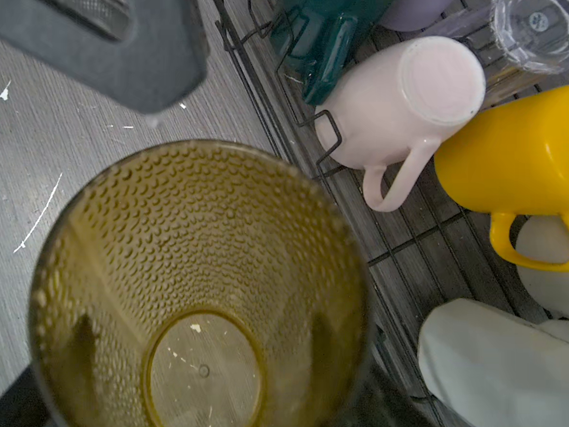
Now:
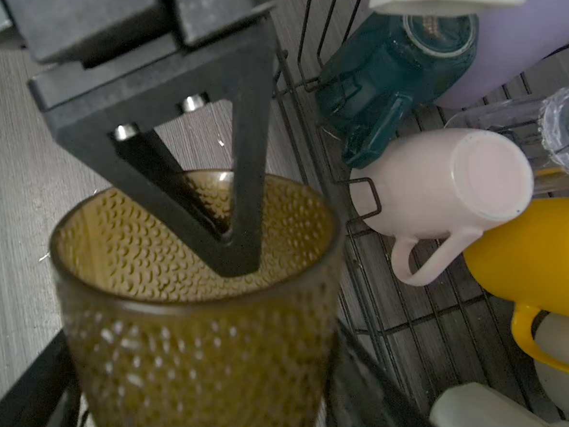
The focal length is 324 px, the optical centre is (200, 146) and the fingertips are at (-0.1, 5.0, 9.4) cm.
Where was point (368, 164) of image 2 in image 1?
[327, 97]
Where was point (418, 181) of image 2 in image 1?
[372, 102]
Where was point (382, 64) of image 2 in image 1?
out of view
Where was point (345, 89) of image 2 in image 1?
[293, 25]
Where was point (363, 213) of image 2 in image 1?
[328, 149]
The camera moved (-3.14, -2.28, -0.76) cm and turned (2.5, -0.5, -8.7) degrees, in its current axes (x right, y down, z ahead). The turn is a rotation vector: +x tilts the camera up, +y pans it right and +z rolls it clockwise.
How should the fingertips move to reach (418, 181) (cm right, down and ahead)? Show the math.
Same point in image 1: (372, 102)
Lens distortion: small
Without the rotation = (372, 102) rotated by (-2.5, 0.5, 8.7) degrees = (379, 143)
Parallax in x = 379 - 418 = -39 px
Pixels from centre = 379 - 200 = 179 px
Depth = (focal length * move right - pixels from centre * move ahead) / parallax = (324 * (-3.14) - 179 * (-0.76)) / (-39) = (-1017.36 - (-136.04)) / (-39) = -881.32 / (-39) = 22.6 cm
Right of the camera ≈ 15.3 cm
Down from the camera ≈ 2.3 cm
Offset = (right, down, depth) - fingertips = (15.3, 2.3, 22.6) - (-0.1, 5.0, 9.4) = (15.4, -2.7, 13.2) cm
Would the fingertips close on that exact spot? no
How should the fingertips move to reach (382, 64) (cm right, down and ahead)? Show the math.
Same point in image 1: out of view, so can't triangulate
Depth ≈ 22.3 cm
Right of the camera ≈ 12.6 cm
Down from the camera ≈ -5.3 cm
Offset = (right, down, depth) - fingertips = (12.6, -5.3, 22.3) - (-0.1, 5.0, 9.4) = (12.7, -10.3, 12.9) cm
Would the fingertips close on that exact spot? no
